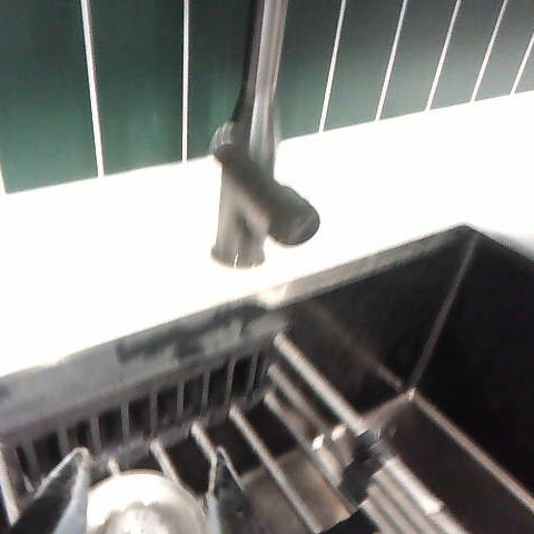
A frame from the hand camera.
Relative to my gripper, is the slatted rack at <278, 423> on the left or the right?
Right
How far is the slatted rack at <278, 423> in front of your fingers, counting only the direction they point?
~21.2 centimetres
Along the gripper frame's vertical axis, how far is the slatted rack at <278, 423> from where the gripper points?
20.6 centimetres down
